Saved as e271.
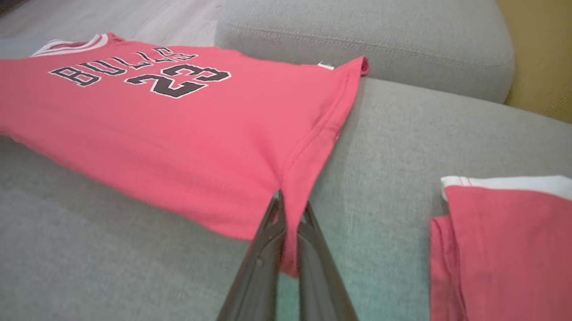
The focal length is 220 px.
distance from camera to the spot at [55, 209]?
about 16.5 centimeters
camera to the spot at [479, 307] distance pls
about 10.6 centimeters
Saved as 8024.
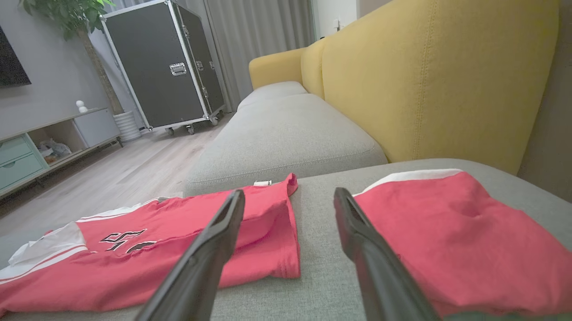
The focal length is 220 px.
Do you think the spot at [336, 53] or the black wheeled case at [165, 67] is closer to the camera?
the spot at [336, 53]
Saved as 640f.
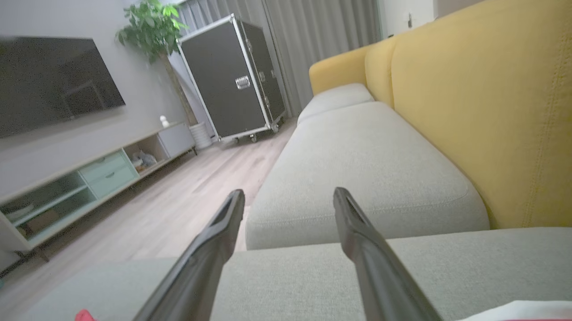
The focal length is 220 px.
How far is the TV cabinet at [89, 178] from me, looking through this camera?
about 175.3 centimeters
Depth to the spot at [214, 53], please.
about 228.2 centimeters
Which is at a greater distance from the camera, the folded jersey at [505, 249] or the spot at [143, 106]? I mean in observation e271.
the spot at [143, 106]
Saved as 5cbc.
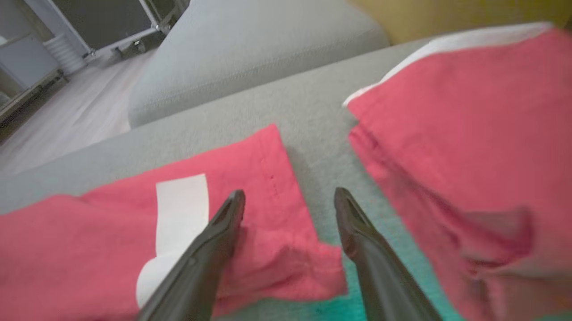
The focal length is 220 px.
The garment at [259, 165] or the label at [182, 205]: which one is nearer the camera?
the label
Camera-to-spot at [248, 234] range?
about 9.2 centimeters
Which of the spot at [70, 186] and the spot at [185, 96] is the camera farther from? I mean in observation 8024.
the spot at [185, 96]
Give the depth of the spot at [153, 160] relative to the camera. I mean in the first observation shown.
about 15.3 centimeters
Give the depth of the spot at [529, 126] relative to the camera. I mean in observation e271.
about 23.0 centimeters
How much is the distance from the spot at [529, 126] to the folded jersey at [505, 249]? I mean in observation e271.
about 20.8 centimeters
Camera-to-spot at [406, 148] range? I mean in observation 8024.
about 52.8 centimeters
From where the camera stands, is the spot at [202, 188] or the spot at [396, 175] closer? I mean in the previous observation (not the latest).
the spot at [396, 175]
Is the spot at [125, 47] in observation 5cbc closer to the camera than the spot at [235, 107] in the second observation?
yes
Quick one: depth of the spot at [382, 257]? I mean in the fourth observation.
about 6.9 centimeters
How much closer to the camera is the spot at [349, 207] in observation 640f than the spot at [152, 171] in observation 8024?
156.8 centimeters
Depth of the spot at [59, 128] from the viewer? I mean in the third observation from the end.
about 204.2 centimeters
